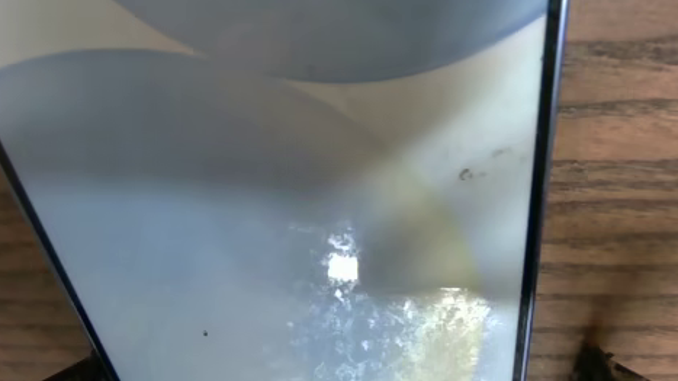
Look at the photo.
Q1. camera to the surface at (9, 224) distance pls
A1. About 8.1 centimeters.

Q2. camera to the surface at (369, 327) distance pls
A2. About 7.8 centimeters.

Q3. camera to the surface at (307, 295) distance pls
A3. About 7.5 centimeters.

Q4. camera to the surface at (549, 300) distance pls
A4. About 8.5 centimeters.

